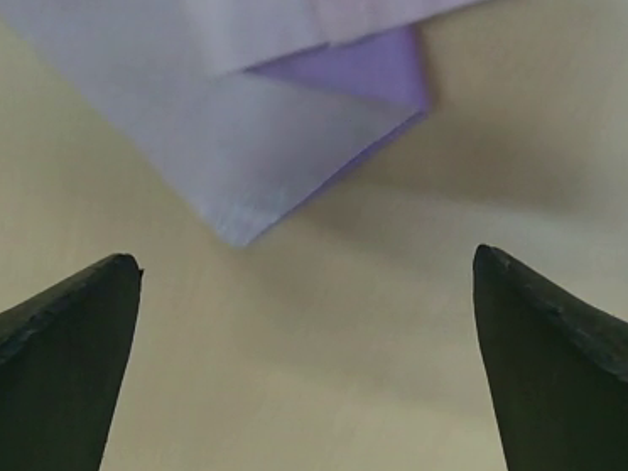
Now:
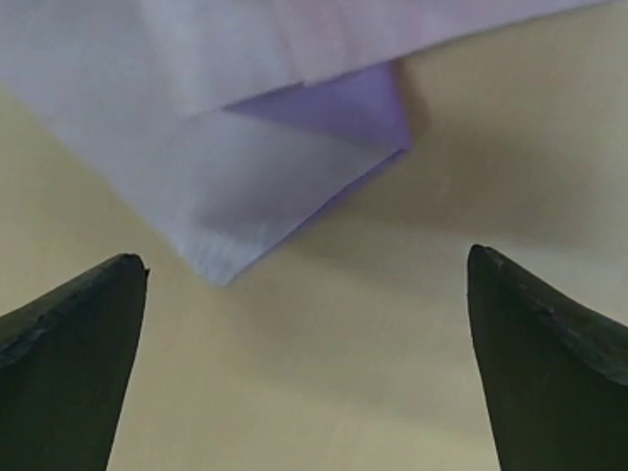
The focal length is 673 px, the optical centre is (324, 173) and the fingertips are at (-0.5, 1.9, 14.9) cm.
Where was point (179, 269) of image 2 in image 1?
[199, 231]
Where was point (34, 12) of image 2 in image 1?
out of view
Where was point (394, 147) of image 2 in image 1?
[412, 110]
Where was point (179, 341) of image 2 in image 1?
[195, 308]
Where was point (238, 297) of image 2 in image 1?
[253, 266]
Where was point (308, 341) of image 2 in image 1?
[319, 311]
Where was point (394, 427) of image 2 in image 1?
[396, 407]
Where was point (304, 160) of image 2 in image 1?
[323, 124]
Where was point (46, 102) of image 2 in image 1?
[76, 67]
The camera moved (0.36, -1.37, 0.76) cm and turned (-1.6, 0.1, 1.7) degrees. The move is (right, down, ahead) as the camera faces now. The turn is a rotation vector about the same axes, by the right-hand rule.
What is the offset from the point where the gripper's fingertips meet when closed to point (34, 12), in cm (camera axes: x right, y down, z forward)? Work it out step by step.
Same point in image 1: out of view, so can't triangulate
Estimated depth ≈ 16.6 cm
Right of the camera = (x - centre x) * depth / focal length = (34 - 324) * 16.6 / 673 = -7.2 cm
Down from the camera = (y - centre y) * depth / focal length = (12 - 173) * 16.6 / 673 = -4.0 cm
From the fingertips = (right, down, depth) - fingertips = (-7.2, -4.0, 16.6) - (-0.5, 1.9, 14.9) = (-6.7, -5.9, 1.7) cm
Would the fingertips close on that exact spot? no
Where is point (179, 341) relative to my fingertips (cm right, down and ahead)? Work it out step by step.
Same point in image 1: (195, 308)
Lens distortion: small
With the camera's turn undone = (195, 308) rotated by (1.6, -0.1, -1.7) degrees = (198, 292)
Shift in y = 292 - 341 = -49 px
Pixels from centre = 292 - 173 = 119 px
Depth = (focal length * move down - pixels from centre * move ahead) / shift = (673 * (-1.37) - 119 * 0.76) / (-49) = (-922.01 - 90.44) / (-49) = -1012.45 / (-49) = 20.7 cm
Right of the camera = (x - centre x) * depth / focal length = (179 - 324) * 20.7 / 673 = -4.5 cm
Down from the camera = (y - centre y) * depth / focal length = (341 - 173) * 20.7 / 673 = 5.2 cm
From the fingertips = (right, down, depth) - fingertips = (-4.5, 5.2, 20.7) - (-0.5, 1.9, 14.9) = (-4.0, 3.3, 5.8) cm
Would the fingertips close on that exact spot? no
